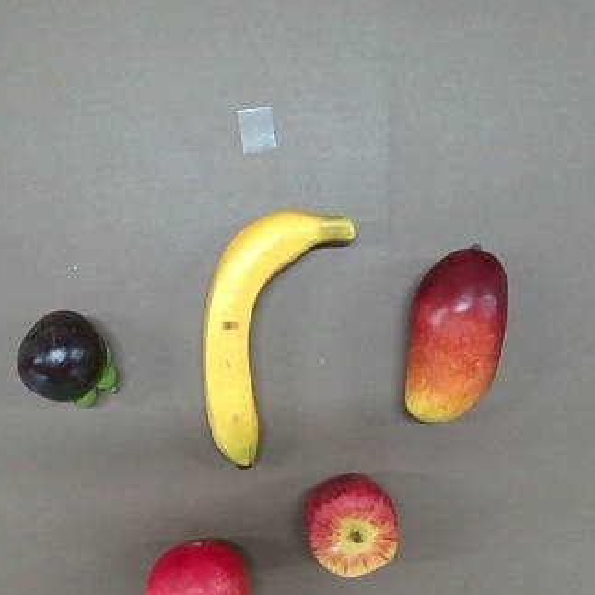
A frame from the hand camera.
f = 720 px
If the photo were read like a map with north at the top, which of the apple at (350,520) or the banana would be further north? the banana
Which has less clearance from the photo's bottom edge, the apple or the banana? the apple
